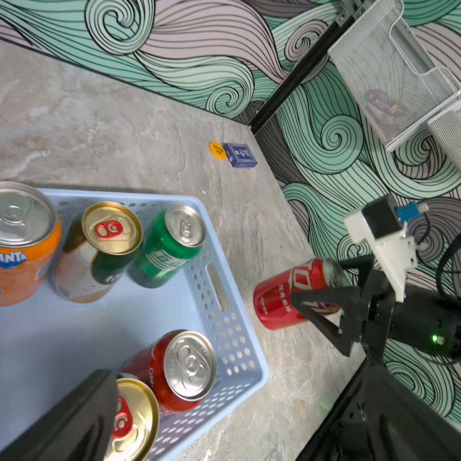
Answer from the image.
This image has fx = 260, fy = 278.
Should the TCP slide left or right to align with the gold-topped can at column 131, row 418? Left, as far as I can tell.
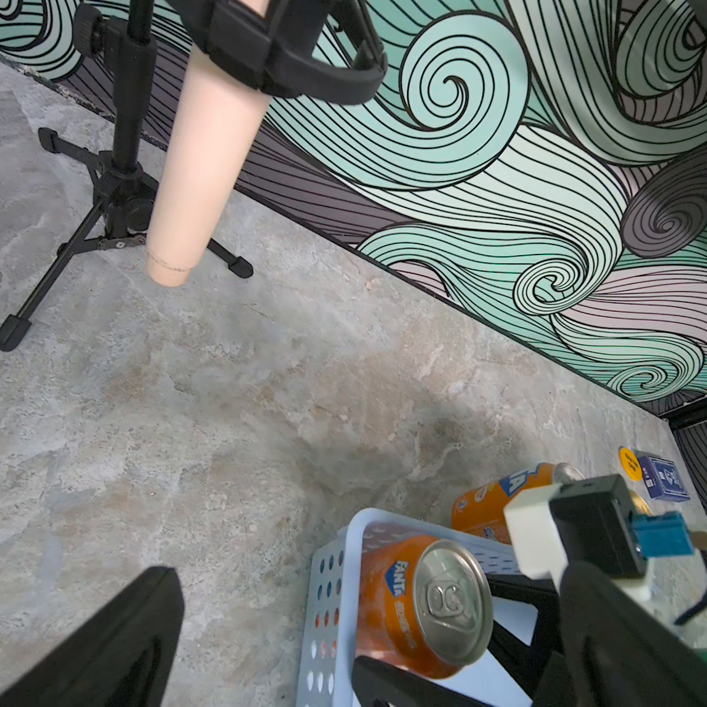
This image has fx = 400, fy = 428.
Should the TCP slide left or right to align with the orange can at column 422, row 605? Right, as far as I can tell.
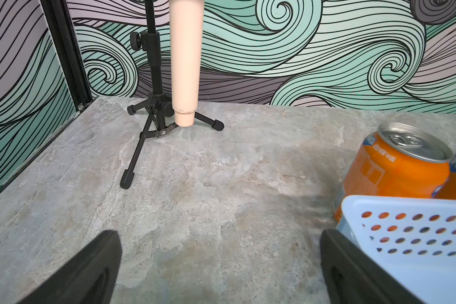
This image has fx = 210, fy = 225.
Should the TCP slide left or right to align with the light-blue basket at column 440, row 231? Right, as far as I can tell.
